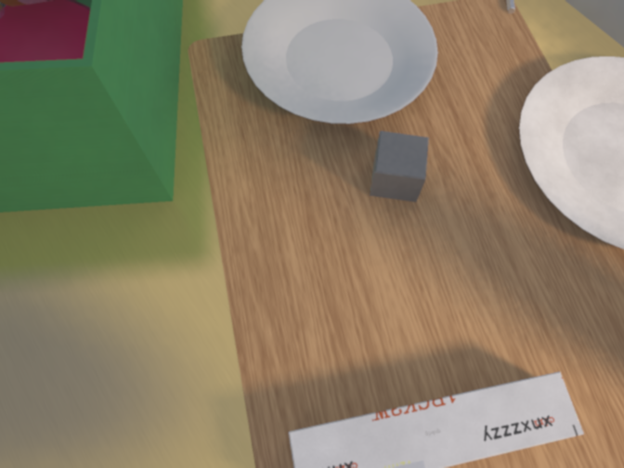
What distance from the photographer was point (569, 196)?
1.380ft

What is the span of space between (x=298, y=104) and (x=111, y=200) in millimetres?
194

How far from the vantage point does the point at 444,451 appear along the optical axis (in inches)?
12.38

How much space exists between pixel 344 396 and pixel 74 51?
0.422 metres

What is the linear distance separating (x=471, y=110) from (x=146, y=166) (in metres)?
0.320

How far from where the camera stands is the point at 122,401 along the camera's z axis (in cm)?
36.7

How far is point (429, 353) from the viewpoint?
378 millimetres

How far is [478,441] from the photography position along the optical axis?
12.47 inches

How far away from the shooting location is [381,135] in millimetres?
412

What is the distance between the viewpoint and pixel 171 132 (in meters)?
0.448

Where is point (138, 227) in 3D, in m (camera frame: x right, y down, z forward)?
(-0.154, -0.006, 0.427)

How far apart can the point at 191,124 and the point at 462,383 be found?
1.135 feet

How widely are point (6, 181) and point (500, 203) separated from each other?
1.396 feet

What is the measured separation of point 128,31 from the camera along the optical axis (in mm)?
350

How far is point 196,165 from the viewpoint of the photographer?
0.452 m

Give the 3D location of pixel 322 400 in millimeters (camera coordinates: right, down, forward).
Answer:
(9, 130, 365)

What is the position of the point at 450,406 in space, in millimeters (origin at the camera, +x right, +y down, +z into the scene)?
(98, 122, 326)

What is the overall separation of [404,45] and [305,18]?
11.5cm
